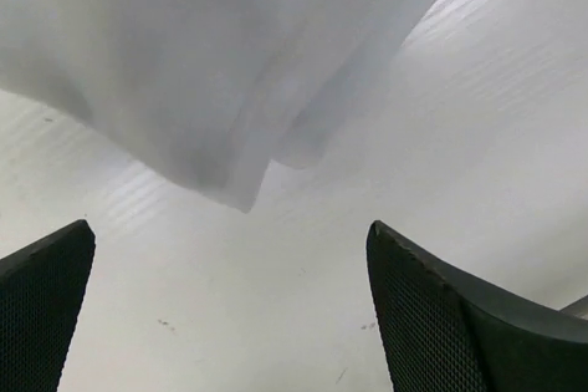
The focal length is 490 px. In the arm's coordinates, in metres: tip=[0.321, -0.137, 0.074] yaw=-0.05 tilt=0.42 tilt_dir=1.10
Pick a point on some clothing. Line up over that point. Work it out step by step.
Clothing: pixel (197, 19)
Where the gripper would land: (205, 140)
Error right in the image ≈ -0.002 m
Error up in the image ≈ 0.051 m
Image right, in the arm's axes = (cos(yaw), sin(yaw)) = (cos(-0.05), sin(-0.05)) = (0.999, -0.050)
Image up, in the arm's axes = (-sin(yaw), cos(yaw)) = (0.050, 0.999)
Move = error right × image right + error up × image up = -0.002 × (0.999, -0.050) + 0.051 × (0.050, 0.999) = (0.001, 0.051) m
Target = tip + move = (0.321, -0.137) + (0.001, 0.051) = (0.322, -0.086) m
Distance to move = √(0.001² + 0.051²) = 0.051 m
Lined up already (within 0.02 m)? 0.051 ≥ 0.02, so no
